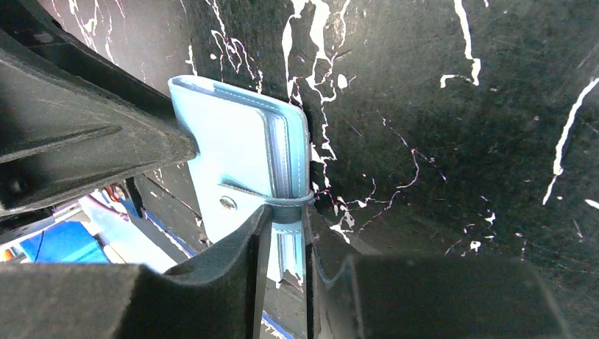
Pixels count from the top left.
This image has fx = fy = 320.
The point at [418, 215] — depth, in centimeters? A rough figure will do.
12 centimeters
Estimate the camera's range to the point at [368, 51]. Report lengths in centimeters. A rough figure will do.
10 centimeters
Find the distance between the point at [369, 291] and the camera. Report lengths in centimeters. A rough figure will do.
3 centimeters
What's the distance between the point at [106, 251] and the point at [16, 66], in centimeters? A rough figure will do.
70 centimeters
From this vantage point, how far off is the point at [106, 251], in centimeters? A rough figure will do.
70 centimeters
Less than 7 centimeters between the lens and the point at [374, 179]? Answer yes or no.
no
